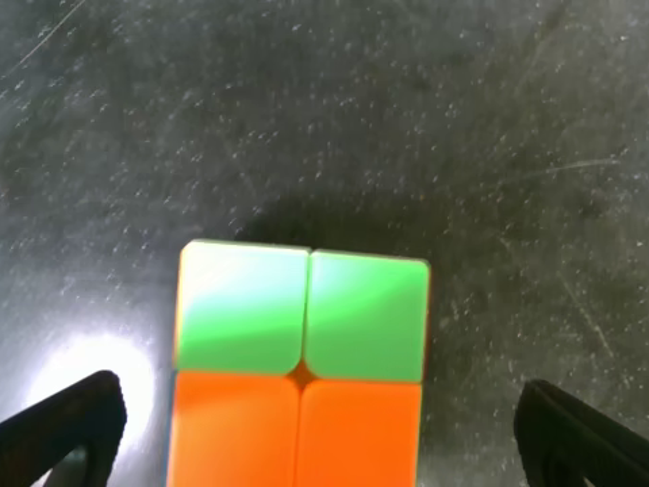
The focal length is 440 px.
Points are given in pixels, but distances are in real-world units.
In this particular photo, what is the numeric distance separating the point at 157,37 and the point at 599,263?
0.151m

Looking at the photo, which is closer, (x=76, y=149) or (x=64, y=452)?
(x=64, y=452)

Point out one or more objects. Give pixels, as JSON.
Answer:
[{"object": "puzzle cube", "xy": [300, 365]}]

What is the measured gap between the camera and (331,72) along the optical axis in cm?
13.1

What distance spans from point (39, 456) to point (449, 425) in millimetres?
110

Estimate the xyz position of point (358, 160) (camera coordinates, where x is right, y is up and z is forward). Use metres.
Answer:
(0.010, 0.025, 0.132)

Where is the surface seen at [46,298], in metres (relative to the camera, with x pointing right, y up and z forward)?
(-0.079, -0.016, 0.125)

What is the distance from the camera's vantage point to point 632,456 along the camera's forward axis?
64 millimetres

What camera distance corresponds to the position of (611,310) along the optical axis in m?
0.141

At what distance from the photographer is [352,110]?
132 mm

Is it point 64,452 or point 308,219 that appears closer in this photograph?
point 64,452

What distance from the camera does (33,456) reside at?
68 millimetres

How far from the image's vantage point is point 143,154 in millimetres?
126

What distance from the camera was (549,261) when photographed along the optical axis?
139 millimetres

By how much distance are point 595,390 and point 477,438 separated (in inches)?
1.65

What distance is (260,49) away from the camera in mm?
129
